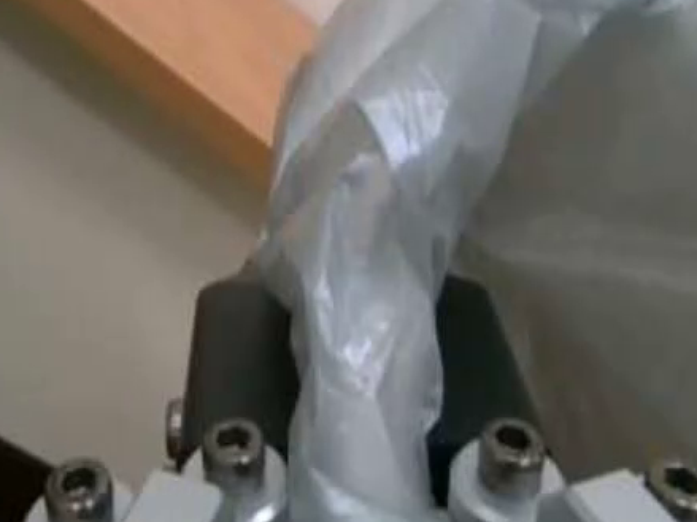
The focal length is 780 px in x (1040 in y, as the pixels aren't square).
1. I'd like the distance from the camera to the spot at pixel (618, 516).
The spot at pixel (618, 516) sits about 0.086m away.
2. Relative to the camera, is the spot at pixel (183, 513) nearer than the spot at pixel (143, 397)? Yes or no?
Yes
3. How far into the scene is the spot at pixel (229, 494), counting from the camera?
The depth is 0.095m.
